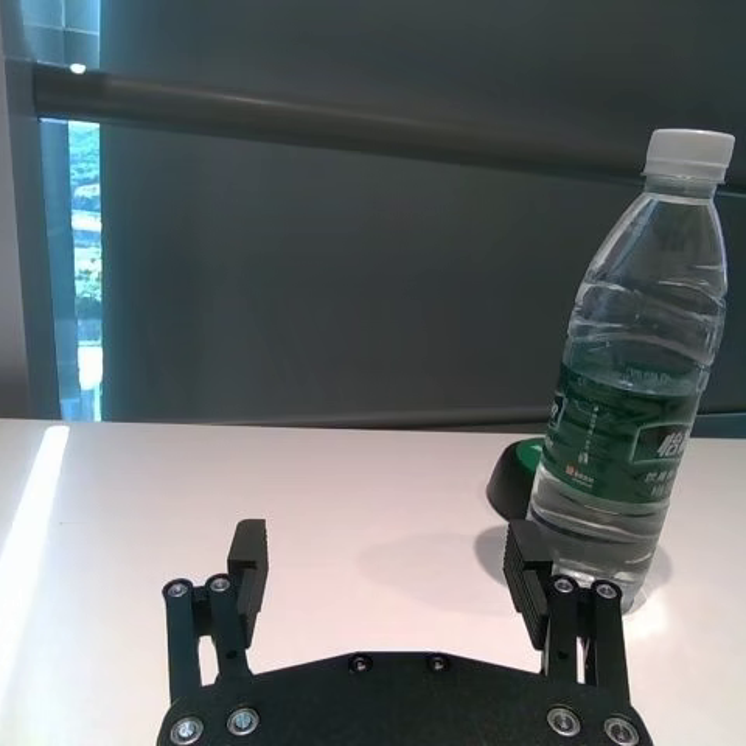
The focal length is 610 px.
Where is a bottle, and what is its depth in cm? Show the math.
Location: (645, 327)
Opposite edges: (568, 338), (706, 380)
Apparent size = √((706 − 568)² + (380 − 338)²) = 144 px
Physical size ≈ 6.0 cm
Distance = focal length × physical size ÷ apparent size = 610 × 6.0 ÷ 144 = 25.4 cm
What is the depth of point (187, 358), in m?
0.908
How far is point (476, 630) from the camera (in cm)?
28.5
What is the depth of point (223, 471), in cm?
39.4
